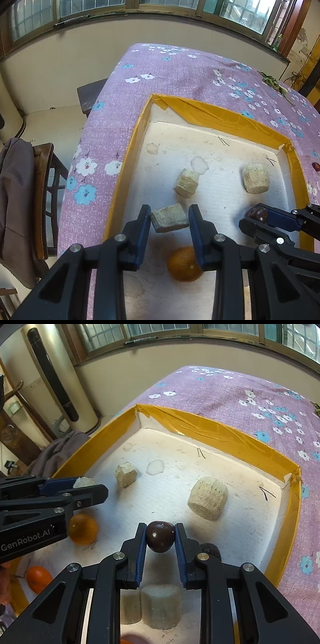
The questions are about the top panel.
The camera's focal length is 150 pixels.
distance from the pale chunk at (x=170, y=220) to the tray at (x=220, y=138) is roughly 14.4 centimetres
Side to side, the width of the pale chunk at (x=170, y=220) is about 2.5 centimetres.
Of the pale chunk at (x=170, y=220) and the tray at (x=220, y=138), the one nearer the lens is the pale chunk.
